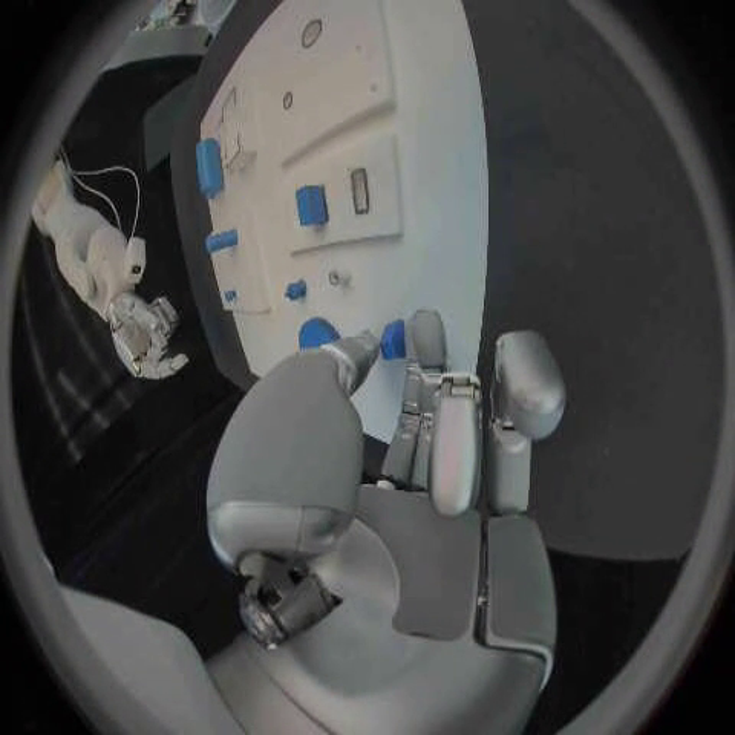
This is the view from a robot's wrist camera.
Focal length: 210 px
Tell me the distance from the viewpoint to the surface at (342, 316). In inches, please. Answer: 6.6 in from the camera.
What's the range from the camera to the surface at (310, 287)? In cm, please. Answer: I'd estimate 17.5 cm.
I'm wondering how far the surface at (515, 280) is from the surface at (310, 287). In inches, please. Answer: Straight line: 6.3 in.
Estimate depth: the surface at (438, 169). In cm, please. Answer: Maybe 9.2 cm.
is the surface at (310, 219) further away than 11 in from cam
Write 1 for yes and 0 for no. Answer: 0
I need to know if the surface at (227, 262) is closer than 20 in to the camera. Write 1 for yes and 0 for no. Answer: 1
